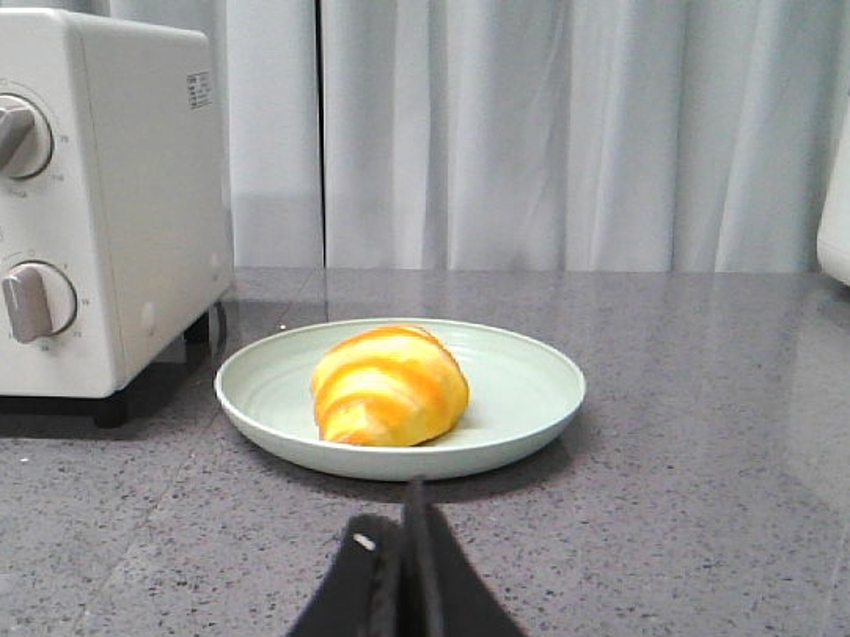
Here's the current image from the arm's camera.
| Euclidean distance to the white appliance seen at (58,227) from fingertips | 29.7 cm |
